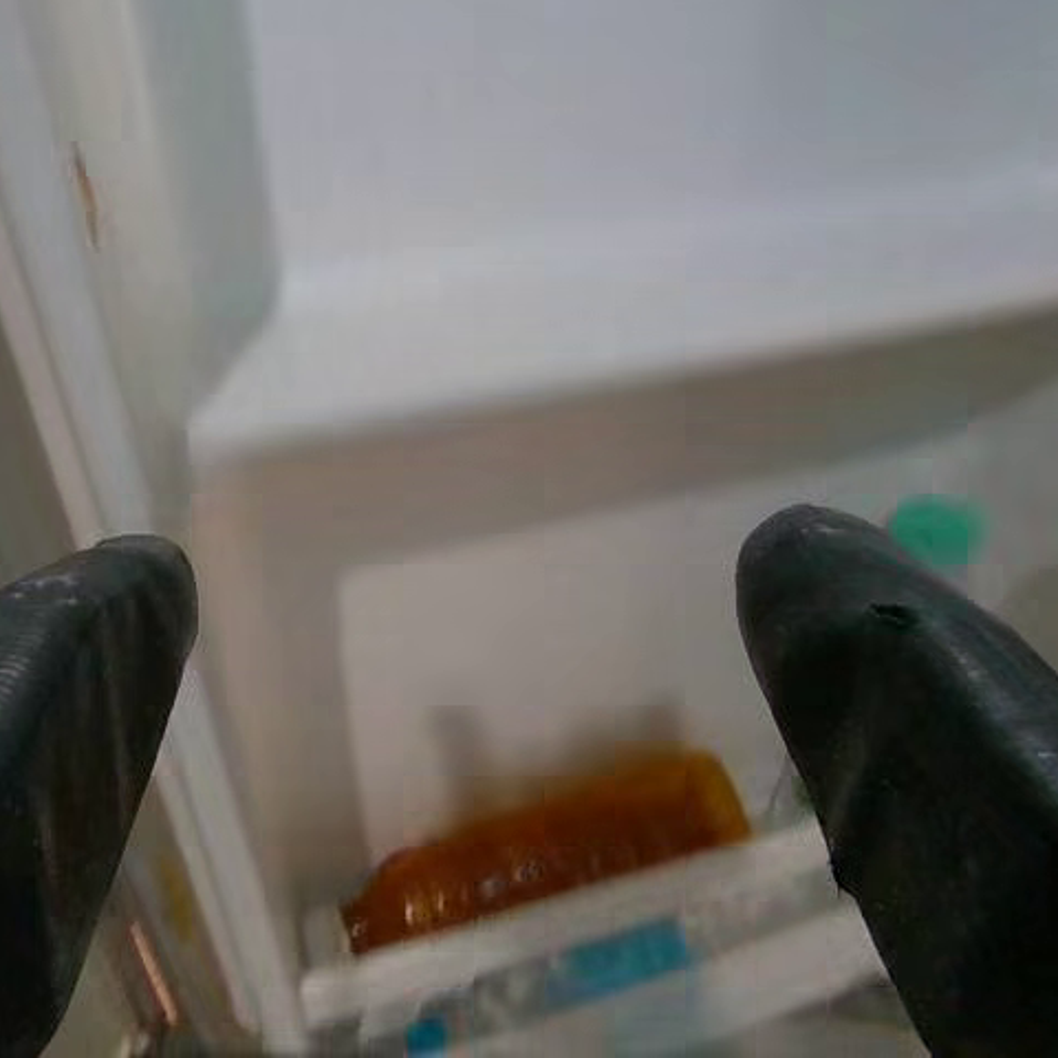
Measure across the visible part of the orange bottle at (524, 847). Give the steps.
Real span ≈ 17.9 cm
Edge pixels: (350, 900), (730, 785)
Span in the image = √((730 - 350)² + (900 - 785)²) = 397 px
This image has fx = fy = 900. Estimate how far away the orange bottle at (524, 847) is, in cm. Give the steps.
Distance = focal length × real span / span in the image = 900 × 17.9 / 397 = 40.6 cm
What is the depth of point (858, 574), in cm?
8.0
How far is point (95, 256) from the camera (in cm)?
19.1
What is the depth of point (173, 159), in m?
0.225
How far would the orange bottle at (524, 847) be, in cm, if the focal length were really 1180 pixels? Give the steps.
Distance = focal length × real span / span in the image = 1180 × 17.9 / 397 = 53.2 cm
